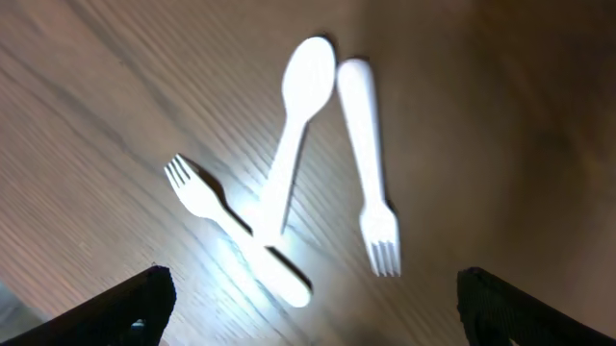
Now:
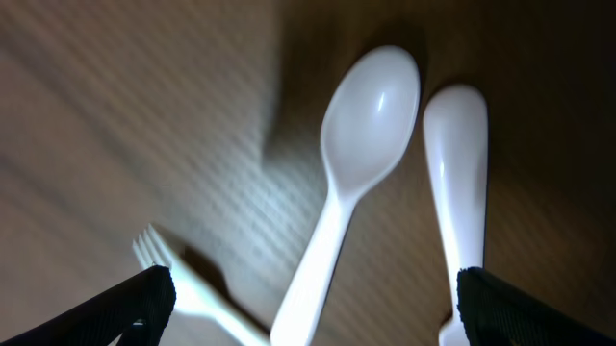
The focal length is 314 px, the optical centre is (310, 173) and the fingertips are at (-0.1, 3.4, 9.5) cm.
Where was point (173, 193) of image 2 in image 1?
[195, 131]
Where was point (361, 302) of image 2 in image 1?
[311, 202]
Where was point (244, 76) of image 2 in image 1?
[241, 54]
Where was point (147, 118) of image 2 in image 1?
[182, 81]
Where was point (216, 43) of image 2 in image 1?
[226, 36]
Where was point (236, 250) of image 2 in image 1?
[232, 170]
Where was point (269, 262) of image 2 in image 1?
[254, 177]
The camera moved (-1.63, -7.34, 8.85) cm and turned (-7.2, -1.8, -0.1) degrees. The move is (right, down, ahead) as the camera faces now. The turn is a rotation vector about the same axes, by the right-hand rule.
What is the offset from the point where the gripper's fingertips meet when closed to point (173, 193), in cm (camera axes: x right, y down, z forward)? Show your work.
Same point in image 1: (195, 131)
Lens distortion: small
Without the rotation = (195, 131) rotated by (7.2, 1.8, 0.1) degrees = (203, 90)
Parallax in y = 90 - 193 = -103 px
Pixels from centre = 90 - 173 = -83 px
Depth = (focal length * move down - pixels from centre * move ahead) / parallax = (314 * (-7.34) - (-83) * 8.85) / (-103) = (-2304.76 - (-734.55)) / (-103) = -1570.21 / (-103) = 15.2 cm
Right of the camera = (x - centre x) * depth / focal length = (173 - 310) * 15.2 / 314 = -6.6 cm
Down from the camera = (y - centre y) * depth / focal length = (193 - 173) * 15.2 / 314 = 1.0 cm
Offset = (right, down, depth) - fingertips = (-6.6, 1.0, 15.2) - (-0.1, 3.4, 9.5) = (-6.5, -2.4, 5.7) cm
Would closing now pinch that exact spot? no
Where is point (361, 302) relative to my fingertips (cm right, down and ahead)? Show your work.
Same point in image 1: (311, 202)
Lens distortion: small
Without the rotation = (311, 202) rotated by (7.2, 1.8, 0.1) degrees = (321, 162)
Parallax in y = 162 - 302 = -140 px
Pixels from centre = 162 - 173 = -11 px
Depth = (focal length * move down - pixels from centre * move ahead) / parallax = (314 * (-7.34) - (-11) * 8.85) / (-140) = (-2304.76 - (-97.35)) / (-140) = -2207.41 / (-140) = 15.8 cm
Right of the camera = (x - centre x) * depth / focal length = (361 - 310) * 15.8 / 314 = 2.6 cm
Down from the camera = (y - centre y) * depth / focal length = (302 - 173) * 15.8 / 314 = 6.5 cm
Offset = (right, down, depth) - fingertips = (2.6, 6.5, 15.8) - (-0.1, 3.4, 9.5) = (2.7, 3.1, 6.3) cm
Would closing now pinch that exact spot? no
